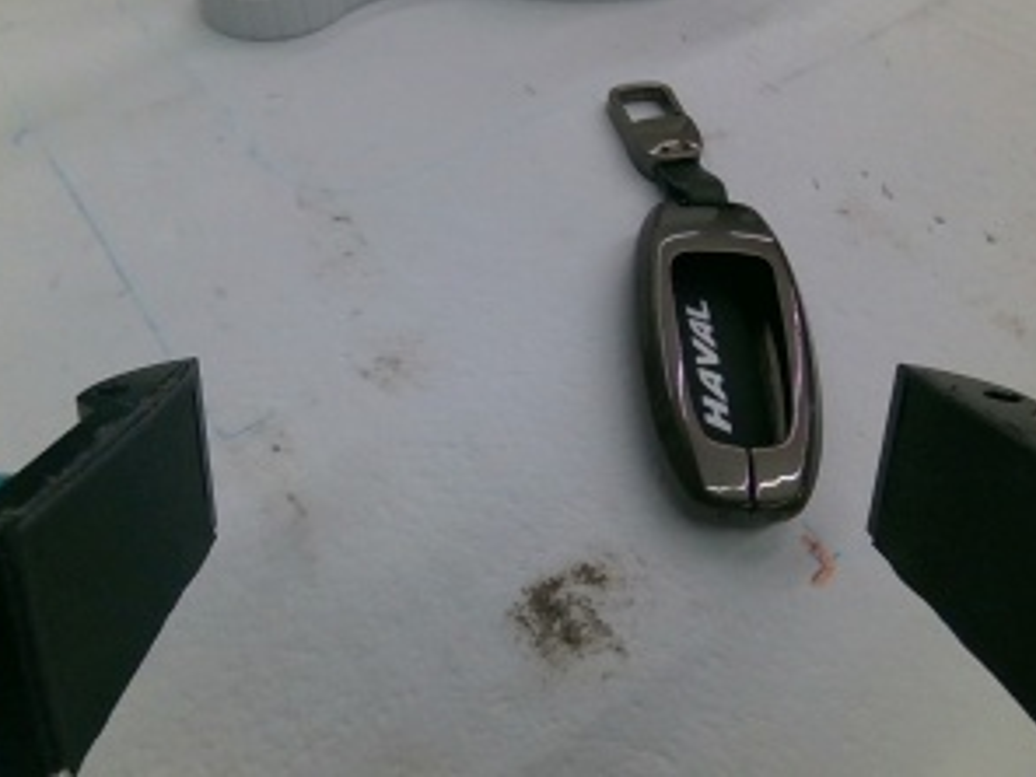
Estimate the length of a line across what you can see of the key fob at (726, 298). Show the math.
True size ≈ 3.9 cm
Opposite edges: (638, 314), (797, 287)
Apparent size = √((797 − 638)² + (314 − 287)²) = 161 px
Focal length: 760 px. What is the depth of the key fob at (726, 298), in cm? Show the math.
Depth = focal length × true size / apparent size = 760 × 3.9 / 161 = 18.4 cm
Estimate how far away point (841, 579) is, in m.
0.160
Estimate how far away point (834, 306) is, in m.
0.203
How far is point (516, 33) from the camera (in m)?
0.279
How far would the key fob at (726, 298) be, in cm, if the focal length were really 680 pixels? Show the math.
Depth = focal length × true size / apparent size = 680 × 3.9 / 161 = 16.5 cm
